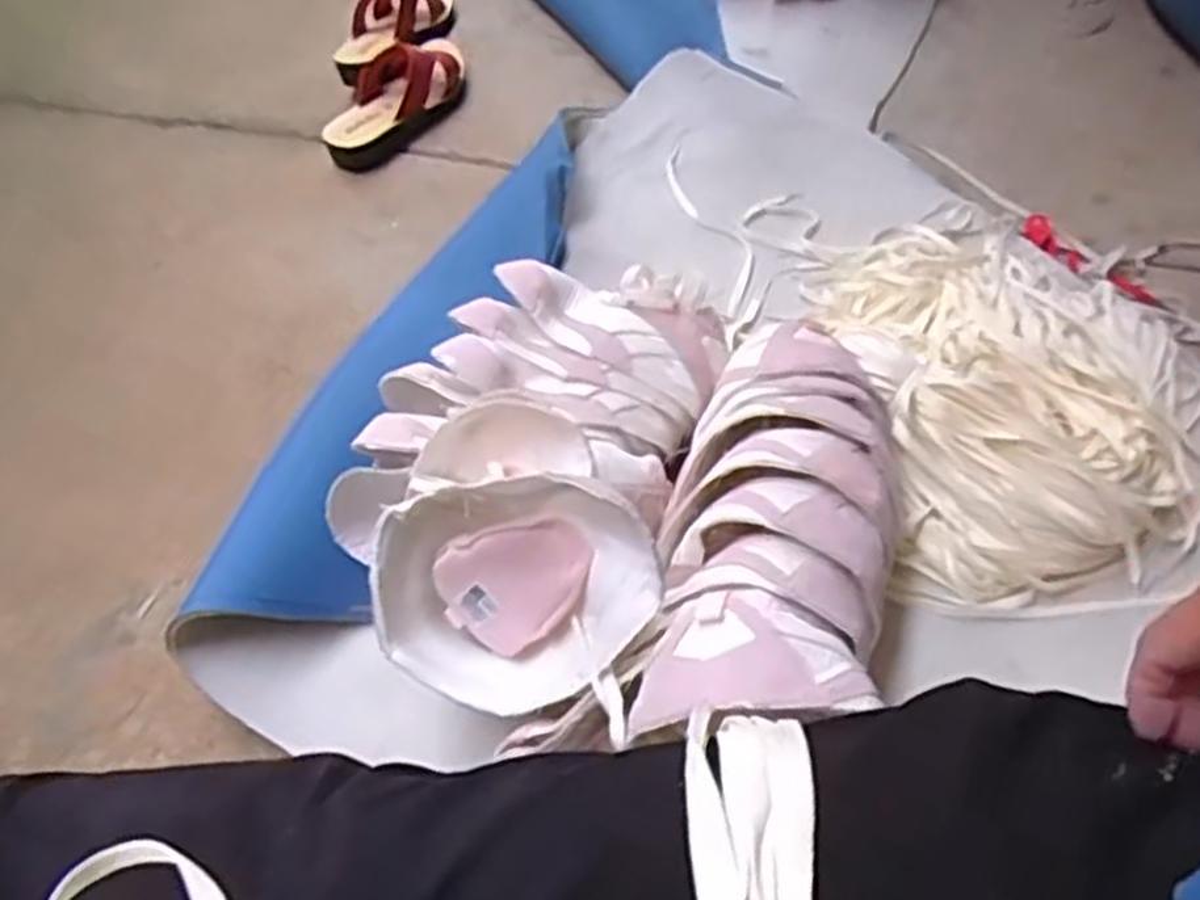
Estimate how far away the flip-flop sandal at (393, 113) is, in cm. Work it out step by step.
Endpoints: (327, 149), (459, 50)
Real span ≈ 19.0 cm
Span in the image = √((459 - 327)² + (149 - 50)²) = 165 px
Focal length ≈ 1000 px
Distance = focal length × real span / span in the image = 1000 × 19.0 / 165 = 115.2 cm
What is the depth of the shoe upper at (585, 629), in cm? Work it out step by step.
Endpoints: (371, 590), (661, 590)
Real span ≈ 17.9 cm
Span in the image = 661 - 371 = 290 px
Distance = focal length × real span / span in the image = 1000 × 17.9 / 290 = 61.7 cm
